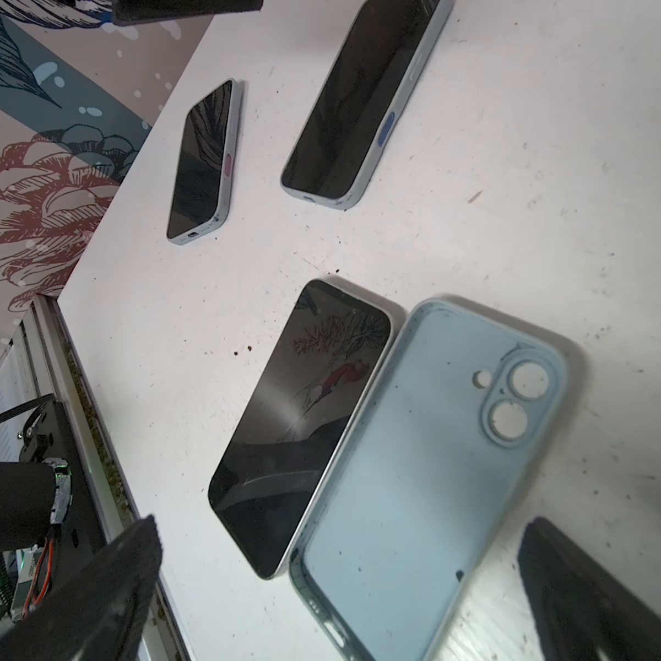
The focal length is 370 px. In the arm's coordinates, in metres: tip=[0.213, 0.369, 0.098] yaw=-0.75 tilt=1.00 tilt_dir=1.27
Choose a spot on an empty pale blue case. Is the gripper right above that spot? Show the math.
Empty pale blue case: pixel (420, 469)
Spot straight below the gripper: (445, 517)
Gap right in the image: about -0.010 m
Gap up in the image: about 0.018 m
Image right, in the arm's axes = (cos(yaw), sin(yaw)) = (cos(-0.75), sin(-0.75)) = (0.732, -0.682)
Image up, in the arm's axes = (-sin(yaw), cos(yaw)) = (0.682, 0.732)
Move = gap right * image right + gap up * image up = -0.010 * (0.732, -0.682) + 0.018 * (0.682, 0.732) = (0.005, 0.020) m
Target = tip + move = (0.213, 0.369) + (0.005, 0.020) = (0.218, 0.389) m
Length of the move = sqrt(0.005^2 + 0.020^2) = 0.021 m
Lined up (within 0.02 m)? 0.021 >= 0.02, so no
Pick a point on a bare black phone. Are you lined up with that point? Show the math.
Bare black phone: pixel (301, 423)
Spot straight below the gripper: (445, 517)
Gap right in the image: about -0.075 m
Gap up in the image: about 0.042 m
Image right, in the arm's axes = (cos(yaw), sin(yaw)) = (cos(-0.75), sin(-0.75)) = (0.732, -0.682)
Image up, in the arm's axes = (-sin(yaw), cos(yaw)) = (0.682, 0.732)
Move = gap right * image right + gap up * image up = -0.075 * (0.732, -0.682) + 0.042 * (0.682, 0.732) = (-0.026, 0.082) m
Target = tip + move = (0.213, 0.369) + (-0.026, 0.082) = (0.187, 0.451) m
Length of the move = sqrt((-0.026)^2 + 0.082^2) = 0.086 m
Lined up (within 0.02 m)? 0.086 >= 0.02, so no
